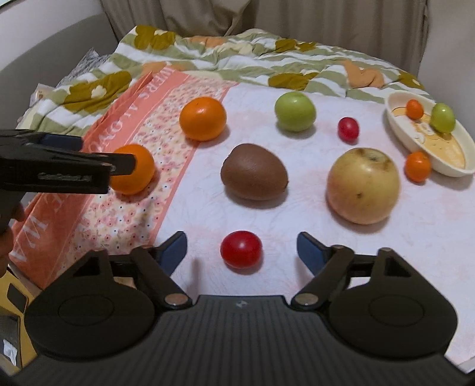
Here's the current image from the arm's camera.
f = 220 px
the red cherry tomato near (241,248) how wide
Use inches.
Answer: I'd estimate 1.3in.
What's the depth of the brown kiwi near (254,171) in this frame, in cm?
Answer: I'd say 19.5cm.
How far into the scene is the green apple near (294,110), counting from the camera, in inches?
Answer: That's 9.8in.
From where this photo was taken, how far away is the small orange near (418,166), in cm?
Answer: The small orange near (418,166) sits about 20.3cm away.
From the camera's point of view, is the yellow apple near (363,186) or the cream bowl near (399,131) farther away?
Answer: The cream bowl is deeper.
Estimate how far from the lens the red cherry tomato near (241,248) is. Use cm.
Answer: I'd say 16.2cm.
